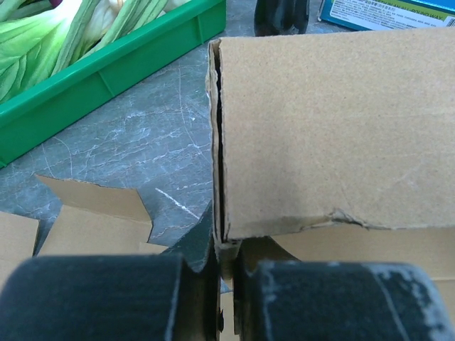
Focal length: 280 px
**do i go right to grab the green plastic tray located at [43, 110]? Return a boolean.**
False

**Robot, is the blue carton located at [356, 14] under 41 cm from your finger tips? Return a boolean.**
True

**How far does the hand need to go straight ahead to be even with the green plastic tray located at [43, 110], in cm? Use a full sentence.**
The forward distance from the fingertips along the tool axis to the green plastic tray located at [43, 110] is 13.2 cm.

